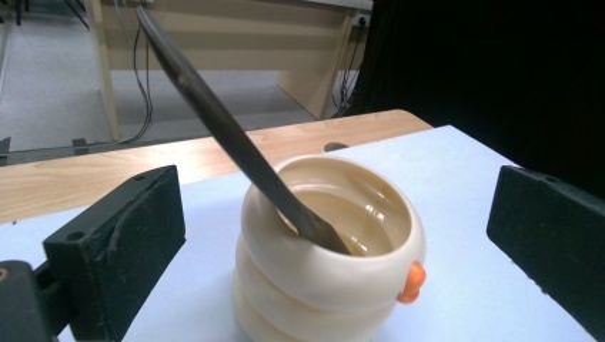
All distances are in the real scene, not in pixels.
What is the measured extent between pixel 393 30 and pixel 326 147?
1.088 m

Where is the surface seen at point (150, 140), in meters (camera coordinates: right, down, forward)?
(-0.738, -0.151, 1.499)

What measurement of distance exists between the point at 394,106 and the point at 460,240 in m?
1.267

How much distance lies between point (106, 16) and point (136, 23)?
0.099 metres

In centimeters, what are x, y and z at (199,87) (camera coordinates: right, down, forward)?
(-2.4, -1.9, 7.2)

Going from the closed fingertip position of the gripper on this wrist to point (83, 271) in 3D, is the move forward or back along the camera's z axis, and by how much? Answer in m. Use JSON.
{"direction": "back", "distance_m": 0.058}

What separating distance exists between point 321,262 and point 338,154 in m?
0.275

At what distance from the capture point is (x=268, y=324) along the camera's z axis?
0.174 meters

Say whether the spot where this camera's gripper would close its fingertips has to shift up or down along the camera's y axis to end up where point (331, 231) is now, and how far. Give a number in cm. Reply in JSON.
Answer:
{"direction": "down", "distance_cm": 2.2}

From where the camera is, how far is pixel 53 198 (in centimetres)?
27.5

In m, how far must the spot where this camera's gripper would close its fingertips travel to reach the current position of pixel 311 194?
0.098

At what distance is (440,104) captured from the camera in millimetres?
1287

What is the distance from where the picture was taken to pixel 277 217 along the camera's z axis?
0.488 ft

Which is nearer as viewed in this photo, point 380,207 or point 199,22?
point 380,207

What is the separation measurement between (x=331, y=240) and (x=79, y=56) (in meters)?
2.669

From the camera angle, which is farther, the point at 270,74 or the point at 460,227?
the point at 270,74

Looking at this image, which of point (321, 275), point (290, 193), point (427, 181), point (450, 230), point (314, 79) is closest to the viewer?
point (290, 193)

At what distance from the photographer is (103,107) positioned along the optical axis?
5.487 ft

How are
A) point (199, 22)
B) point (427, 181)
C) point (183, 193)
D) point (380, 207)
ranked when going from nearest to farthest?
point (380, 207), point (183, 193), point (427, 181), point (199, 22)

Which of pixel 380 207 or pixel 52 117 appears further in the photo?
pixel 52 117

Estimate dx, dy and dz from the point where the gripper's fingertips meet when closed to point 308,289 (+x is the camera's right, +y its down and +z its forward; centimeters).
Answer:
(-0.7, 4.7, 2.9)

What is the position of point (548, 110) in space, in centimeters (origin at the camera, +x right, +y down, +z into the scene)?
(78.3, -19.4, 97.6)

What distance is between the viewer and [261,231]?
147 mm

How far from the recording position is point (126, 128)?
5.017ft

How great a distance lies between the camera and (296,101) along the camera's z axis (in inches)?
84.83

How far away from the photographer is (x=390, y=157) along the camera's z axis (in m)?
0.423

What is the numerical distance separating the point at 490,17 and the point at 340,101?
38.74 inches
